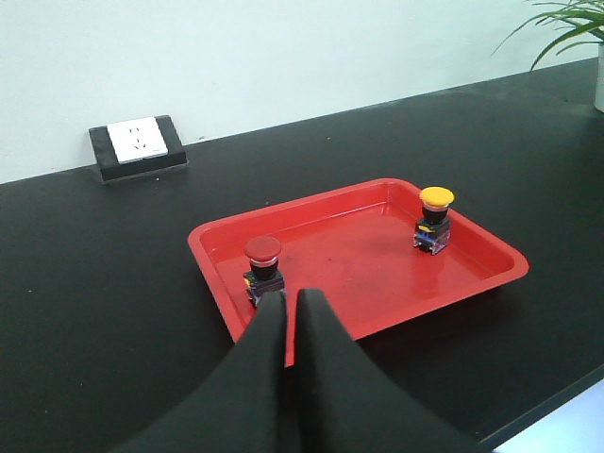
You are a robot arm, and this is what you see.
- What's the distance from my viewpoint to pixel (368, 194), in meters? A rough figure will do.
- ~0.68 meters
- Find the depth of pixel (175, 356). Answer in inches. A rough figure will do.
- ~18 inches
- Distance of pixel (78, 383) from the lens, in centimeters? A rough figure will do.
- ~43 centimeters
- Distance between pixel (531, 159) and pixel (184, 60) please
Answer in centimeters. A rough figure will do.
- ~64 centimeters
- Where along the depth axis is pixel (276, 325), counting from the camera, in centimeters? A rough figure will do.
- ~10 centimeters
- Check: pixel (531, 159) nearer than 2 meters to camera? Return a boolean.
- true
